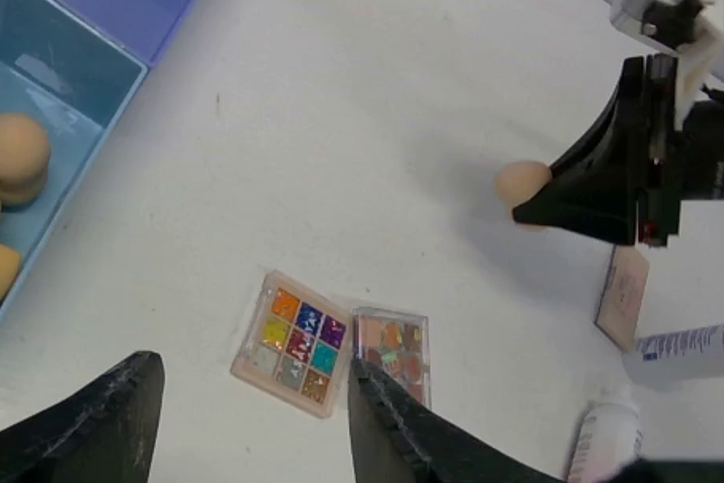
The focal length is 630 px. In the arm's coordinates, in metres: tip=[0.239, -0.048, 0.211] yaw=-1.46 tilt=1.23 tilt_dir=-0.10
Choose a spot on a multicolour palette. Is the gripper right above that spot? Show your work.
Multicolour palette: at (292, 355)
Spot straight below the gripper: (63, 428)
Gap right in the image ≈ 0.134 m
Gap up in the image ≈ 0.053 m
Image right, in the arm's axes = (cos(yaw), sin(yaw)) = (cos(-1.46), sin(-1.46)) = (0.111, -0.994)
Image up, in the arm's axes = (-sin(yaw), cos(yaw)) = (0.994, 0.111)
Move = gap right × image right + gap up × image up = 0.134 × (0.111, -0.994) + 0.053 × (0.994, 0.111) = (0.068, -0.127) m
Goal = tip + move = (0.239, -0.048) + (0.068, -0.127) = (0.307, -0.175) m
Length of the move = √(0.068² + (-0.127)²) = 0.144 m
Lined up (within 0.02 m)? 0.144 ≥ 0.02, so no
